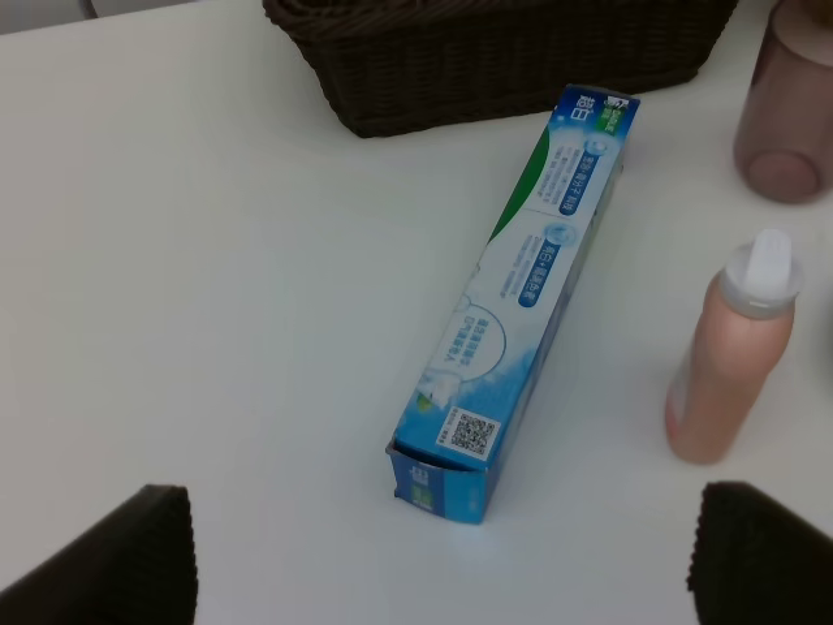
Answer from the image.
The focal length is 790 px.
- fingers to the dark basket @ x=496, y=65 forward along the tool axis (centimetres): 38.3
- distance from fingertips to the toothpaste box @ x=519, y=285 (centimetres): 23.9
- lateral correction for the pink bottle @ x=730, y=352 (centimetres; use signs: + is left): -11.2
- the cup @ x=784, y=123 lateral offset from the gripper axis (centimetres; count left as positive): -18.4
- viewer distance to the pink bottle @ x=730, y=352 (centimetres): 29.7
- gripper lateral delta to the dark basket @ x=496, y=65 (centimetres; count left as positive): -4.1
